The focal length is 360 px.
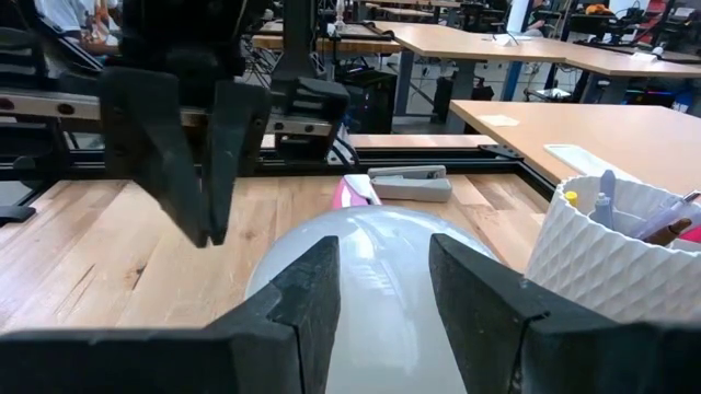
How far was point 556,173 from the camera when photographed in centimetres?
61.2

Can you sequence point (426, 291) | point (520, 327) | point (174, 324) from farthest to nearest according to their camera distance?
point (174, 324) → point (426, 291) → point (520, 327)

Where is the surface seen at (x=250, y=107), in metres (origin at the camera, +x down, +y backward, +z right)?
(-0.041, -0.167, -0.047)

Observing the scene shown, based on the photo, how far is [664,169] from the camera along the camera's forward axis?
65.7cm

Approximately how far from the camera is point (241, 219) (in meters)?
0.434

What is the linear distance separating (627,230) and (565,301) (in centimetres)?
30.9

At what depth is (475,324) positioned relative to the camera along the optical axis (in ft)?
0.242

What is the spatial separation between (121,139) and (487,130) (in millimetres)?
774

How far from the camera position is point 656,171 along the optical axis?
64.4cm

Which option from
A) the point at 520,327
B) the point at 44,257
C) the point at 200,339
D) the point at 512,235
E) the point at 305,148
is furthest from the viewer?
the point at 512,235

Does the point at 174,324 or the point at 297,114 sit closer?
the point at 297,114

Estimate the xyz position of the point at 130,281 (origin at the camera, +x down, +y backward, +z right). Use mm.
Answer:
(83, -336, -209)

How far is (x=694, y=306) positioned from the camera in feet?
0.836

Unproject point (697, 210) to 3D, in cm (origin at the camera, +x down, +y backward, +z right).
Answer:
(1.2, -27.3, 27.1)

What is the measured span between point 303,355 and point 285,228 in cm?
36.9

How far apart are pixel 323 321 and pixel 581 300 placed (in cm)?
27.7

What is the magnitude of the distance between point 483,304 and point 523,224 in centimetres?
44.3

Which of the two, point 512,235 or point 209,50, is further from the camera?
point 512,235

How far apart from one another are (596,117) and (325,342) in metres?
1.090

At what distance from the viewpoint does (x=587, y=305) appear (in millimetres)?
273

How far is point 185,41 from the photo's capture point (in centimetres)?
17.2

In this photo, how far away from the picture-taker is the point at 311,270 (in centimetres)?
7.9
